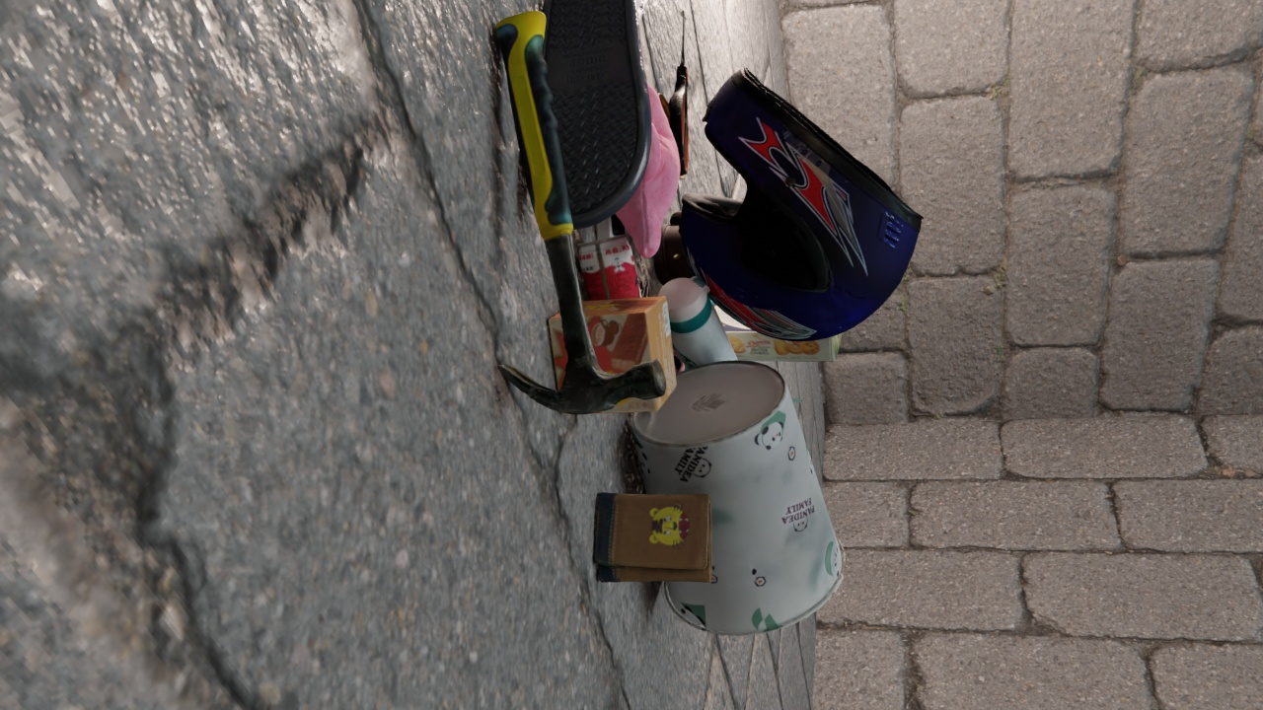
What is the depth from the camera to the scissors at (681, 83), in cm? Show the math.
Opposite edges: (682, 11), (684, 174)
True span parallel to the image plane ≈ 20.2 cm
Span in pixels = √((684 - 682)² + (174 - 11)²) = 163 px
Focal length ≈ 910 px
Distance = focal length · true span / span in pixels = 910 · 20.2 / 163 = 112.8 cm
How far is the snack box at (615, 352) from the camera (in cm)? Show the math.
Opposite edges: (551, 354), (674, 354)
True span parallel to the image plane ≈ 11.4 cm
Span in pixels = 674 - 551 = 123 px
Distance = focal length · true span / span in pixels = 910 · 11.4 / 123 = 84.3 cm
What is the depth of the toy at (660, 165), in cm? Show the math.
Opposite edges: (649, 86), (643, 257)
True span parallel to the image plane ≈ 17.3 cm
Span in pixels = √((649 - 643)² + (257 - 86)²) = 171 px
Distance = focal length · true span / span in pixels = 910 · 17.3 / 171 = 92.1 cm
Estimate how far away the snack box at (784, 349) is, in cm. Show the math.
Opposite edges: (717, 314), (840, 344)
True span parallel to the image plane ≈ 17.7 cm
Span in pixels = √((840 - 717)² + (344 - 314)²) = 127 px
Distance = focal length · true span / span in pixels = 910 · 17.7 / 127 = 126.8 cm
